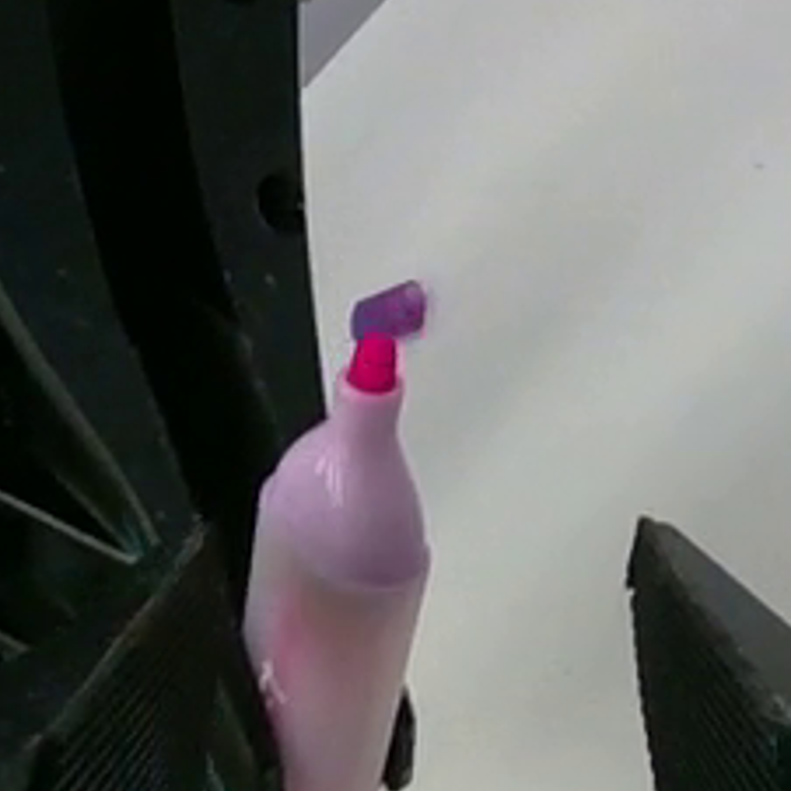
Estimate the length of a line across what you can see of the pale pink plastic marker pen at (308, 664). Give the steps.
True span ≈ 1.7 cm
Edge pixels: (254, 658), (403, 677)
Span in pixels = √((403 − 254)² + (677 − 658)²) = 150 px
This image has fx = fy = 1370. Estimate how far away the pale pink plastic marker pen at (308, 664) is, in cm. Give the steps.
Distance = focal length × true span ÷ span in pixels = 1370 × 1.7 ÷ 150 = 15.5 cm
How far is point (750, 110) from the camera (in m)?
0.570
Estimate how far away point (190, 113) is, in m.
0.189
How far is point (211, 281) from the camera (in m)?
0.190
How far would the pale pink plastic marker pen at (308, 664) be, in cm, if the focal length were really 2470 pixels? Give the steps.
Distance = focal length × true span ÷ span in pixels = 2470 × 1.7 ÷ 150 = 28.0 cm
